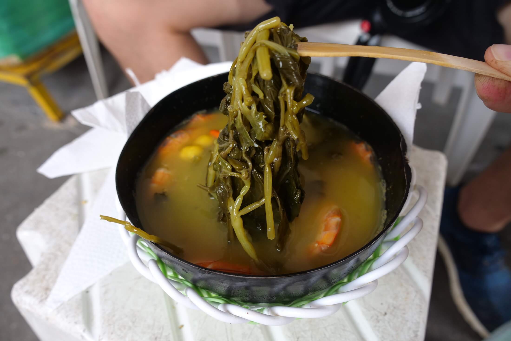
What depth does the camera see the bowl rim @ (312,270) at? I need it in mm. Approximately 217 mm.
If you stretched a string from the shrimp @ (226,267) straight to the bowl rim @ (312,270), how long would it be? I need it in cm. Approximately 5.6 cm.
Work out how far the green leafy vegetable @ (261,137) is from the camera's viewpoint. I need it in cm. Approximately 23.2 cm.
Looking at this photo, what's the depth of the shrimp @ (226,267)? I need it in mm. Roughly 255 mm.
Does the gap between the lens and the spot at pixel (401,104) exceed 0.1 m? yes
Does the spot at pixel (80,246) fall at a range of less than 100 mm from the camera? no
